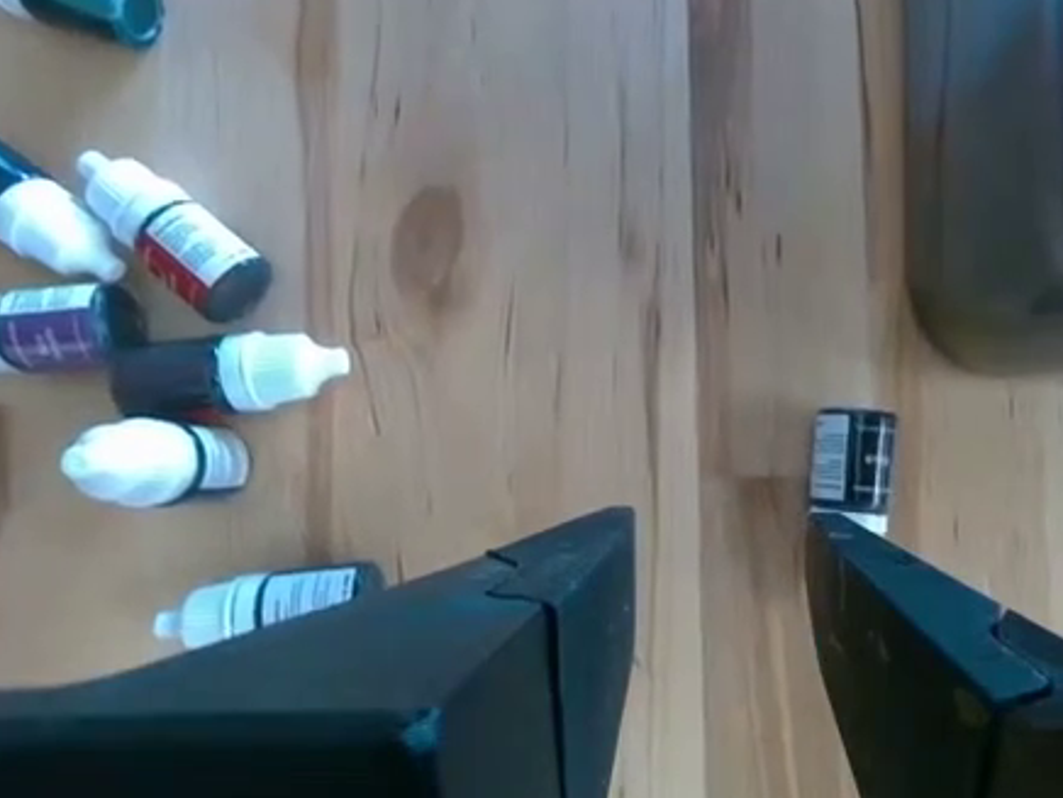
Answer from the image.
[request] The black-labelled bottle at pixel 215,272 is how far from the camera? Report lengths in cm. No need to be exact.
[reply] 17 cm.
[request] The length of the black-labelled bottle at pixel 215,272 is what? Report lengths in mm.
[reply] 52 mm.
